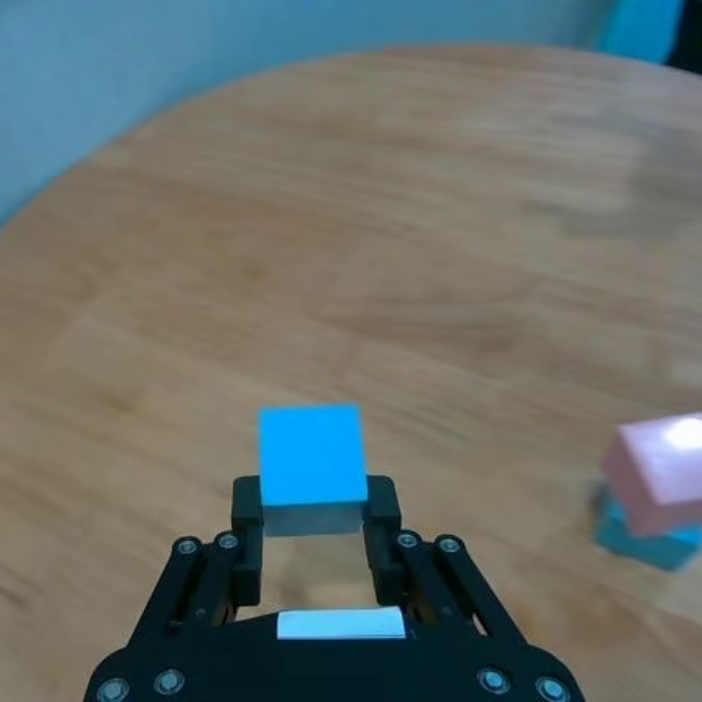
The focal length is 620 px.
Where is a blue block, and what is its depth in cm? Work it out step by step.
Position in the image: (311, 460)
Endpoints: (309, 406), (316, 534)
Span in the image = √((316 − 309)² + (534 − 406)²) = 128 px
Actual span ≈ 3.6 cm
Distance = focal length × actual span / span in the image = 620 × 3.6 / 128 = 17.4 cm
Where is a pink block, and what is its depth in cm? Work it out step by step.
Position in the image: (674, 471)
Endpoints: (665, 418), (686, 524)
Span in the image = √((686 − 665)² + (524 − 418)²) = 108 px
Actual span ≈ 3.6 cm
Distance = focal length × actual span / span in the image = 620 × 3.6 / 108 = 20.7 cm
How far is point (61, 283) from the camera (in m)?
0.396
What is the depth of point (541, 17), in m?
0.940
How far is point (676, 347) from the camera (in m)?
0.296
